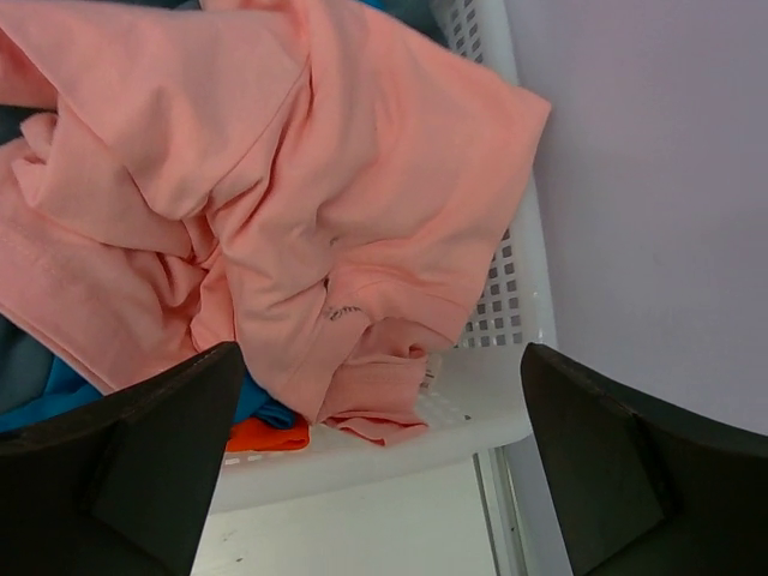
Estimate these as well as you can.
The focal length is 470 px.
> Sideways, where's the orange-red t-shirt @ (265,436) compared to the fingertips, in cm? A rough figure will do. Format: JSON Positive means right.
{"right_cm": -6}
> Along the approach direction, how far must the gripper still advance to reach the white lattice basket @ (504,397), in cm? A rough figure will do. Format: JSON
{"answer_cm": 5}
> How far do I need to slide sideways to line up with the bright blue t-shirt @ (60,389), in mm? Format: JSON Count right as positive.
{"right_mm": -121}
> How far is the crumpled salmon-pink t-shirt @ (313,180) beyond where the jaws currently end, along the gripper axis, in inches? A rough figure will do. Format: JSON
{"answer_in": 4}
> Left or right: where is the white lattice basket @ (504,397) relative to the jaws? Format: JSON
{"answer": "right"}
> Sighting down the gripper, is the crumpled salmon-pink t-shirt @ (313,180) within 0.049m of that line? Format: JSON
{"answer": true}
